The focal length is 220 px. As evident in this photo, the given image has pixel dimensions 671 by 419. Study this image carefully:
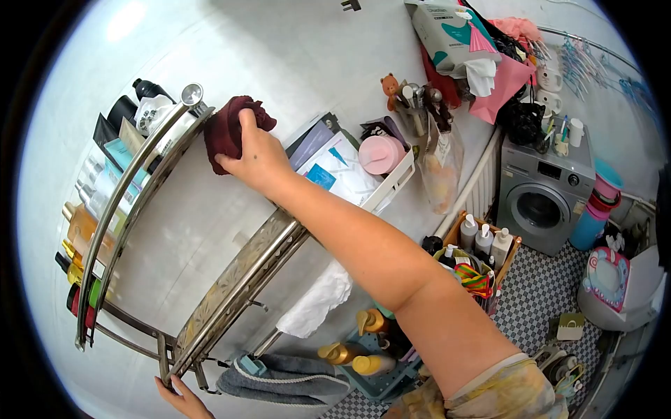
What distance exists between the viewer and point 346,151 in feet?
1.34

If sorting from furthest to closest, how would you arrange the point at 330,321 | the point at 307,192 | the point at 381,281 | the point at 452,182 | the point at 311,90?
the point at 330,321
the point at 452,182
the point at 311,90
the point at 307,192
the point at 381,281

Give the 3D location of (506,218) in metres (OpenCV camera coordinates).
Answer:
(1.115, 0.008, 1.201)

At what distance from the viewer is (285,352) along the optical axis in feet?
1.91

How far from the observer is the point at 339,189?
398 mm

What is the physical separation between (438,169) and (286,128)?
368 mm

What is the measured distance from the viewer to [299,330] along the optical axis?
1.184ft

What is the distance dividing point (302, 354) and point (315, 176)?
23.85 inches

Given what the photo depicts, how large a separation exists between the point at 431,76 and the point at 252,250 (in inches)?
25.91

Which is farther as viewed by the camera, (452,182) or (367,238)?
(452,182)

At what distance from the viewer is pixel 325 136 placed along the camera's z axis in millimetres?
402

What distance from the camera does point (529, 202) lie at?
3.089ft

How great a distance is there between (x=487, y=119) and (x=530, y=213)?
841 millimetres

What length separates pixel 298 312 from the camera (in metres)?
0.35

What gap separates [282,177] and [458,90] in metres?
0.62

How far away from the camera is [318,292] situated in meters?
0.36

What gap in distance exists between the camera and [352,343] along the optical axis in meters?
0.65

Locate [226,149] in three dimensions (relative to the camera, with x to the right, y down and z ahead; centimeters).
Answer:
(-14.2, -8.0, 21.6)

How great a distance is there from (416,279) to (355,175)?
26.2 cm

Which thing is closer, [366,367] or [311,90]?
[311,90]

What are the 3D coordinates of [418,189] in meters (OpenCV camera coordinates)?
(0.227, -0.091, 0.655)

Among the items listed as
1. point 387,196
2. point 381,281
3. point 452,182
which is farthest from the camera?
point 452,182

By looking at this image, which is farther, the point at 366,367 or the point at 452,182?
the point at 452,182
